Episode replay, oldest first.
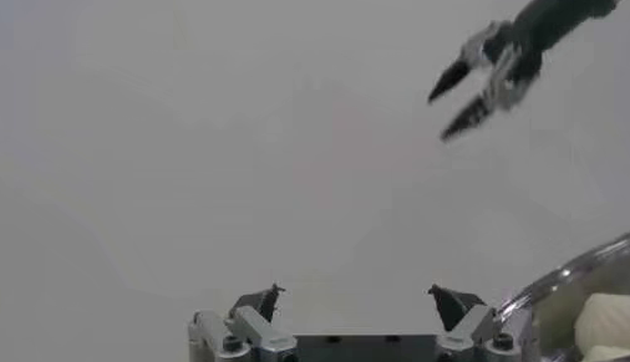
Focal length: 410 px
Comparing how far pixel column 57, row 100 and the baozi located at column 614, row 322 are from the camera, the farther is pixel column 57, row 100.
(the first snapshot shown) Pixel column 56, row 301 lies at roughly fifty centimetres from the camera.
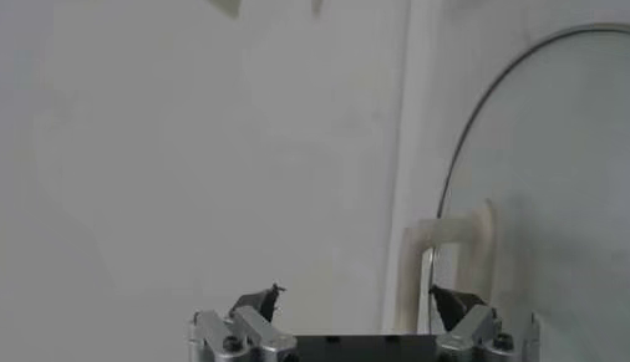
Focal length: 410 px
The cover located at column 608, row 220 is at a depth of eighteen centimetres.
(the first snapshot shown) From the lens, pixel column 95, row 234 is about fifty-two centimetres away.
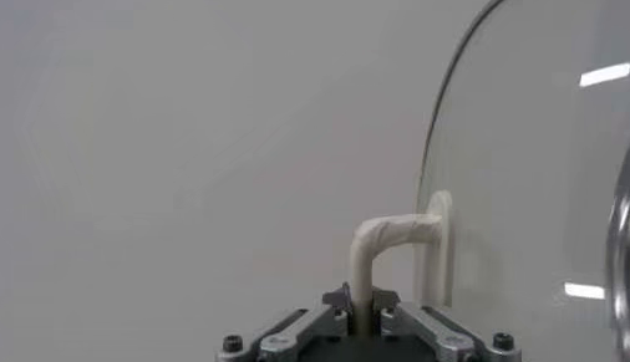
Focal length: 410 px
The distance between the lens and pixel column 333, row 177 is forty-seven centimetres.
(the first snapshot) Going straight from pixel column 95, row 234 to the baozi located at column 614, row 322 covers fifty-seven centimetres.
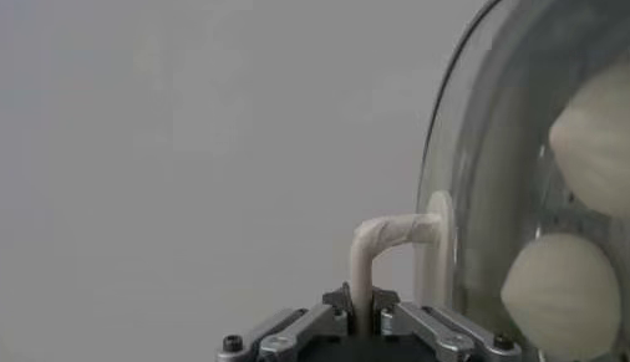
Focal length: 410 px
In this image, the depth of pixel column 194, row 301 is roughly forty-six centimetres.
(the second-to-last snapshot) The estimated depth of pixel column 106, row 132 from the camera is fifty centimetres.
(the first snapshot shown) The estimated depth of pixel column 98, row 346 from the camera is forty-nine centimetres.
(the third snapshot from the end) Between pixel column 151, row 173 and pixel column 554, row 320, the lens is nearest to pixel column 554, row 320.
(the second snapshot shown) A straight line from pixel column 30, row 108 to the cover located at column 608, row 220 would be fifty-two centimetres long.
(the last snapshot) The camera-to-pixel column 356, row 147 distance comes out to forty-eight centimetres.
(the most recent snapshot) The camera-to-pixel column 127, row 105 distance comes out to forty-nine centimetres.
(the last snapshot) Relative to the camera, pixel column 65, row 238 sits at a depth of forty-seven centimetres.
